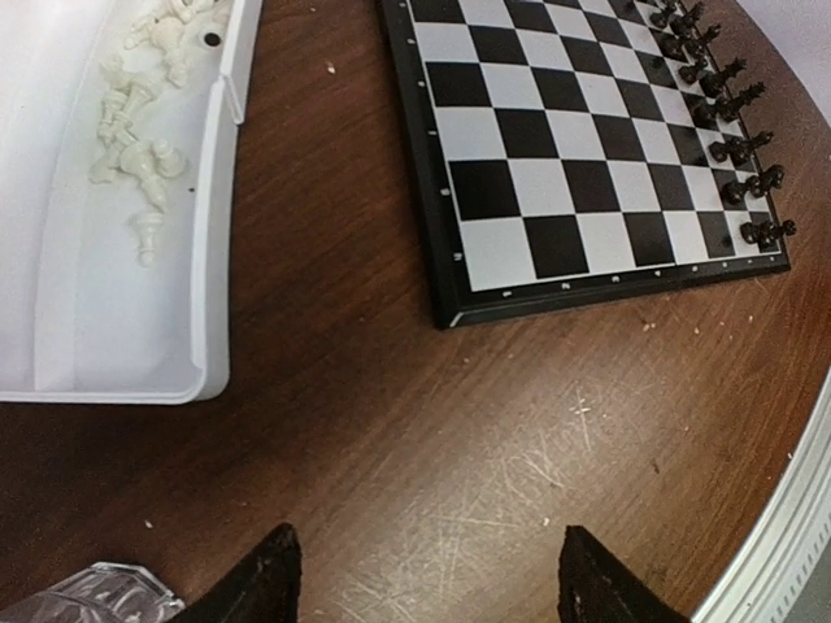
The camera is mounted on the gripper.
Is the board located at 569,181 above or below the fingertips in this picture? The board located at 569,181 appears above the fingertips in the picture.
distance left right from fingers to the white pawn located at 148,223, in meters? It's 0.133 m left.
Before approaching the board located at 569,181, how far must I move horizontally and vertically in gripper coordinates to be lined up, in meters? Move the gripper 0.072 m right and 0.067 m up.
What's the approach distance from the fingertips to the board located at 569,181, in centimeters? About 16.3 cm, forward only.
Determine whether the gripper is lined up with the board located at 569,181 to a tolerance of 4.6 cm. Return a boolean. False
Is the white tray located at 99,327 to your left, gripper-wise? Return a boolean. True
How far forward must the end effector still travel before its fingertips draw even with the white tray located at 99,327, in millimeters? The white tray located at 99,327 is 86 mm ahead.
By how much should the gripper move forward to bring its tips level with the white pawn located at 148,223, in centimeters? Still 11.3 cm.
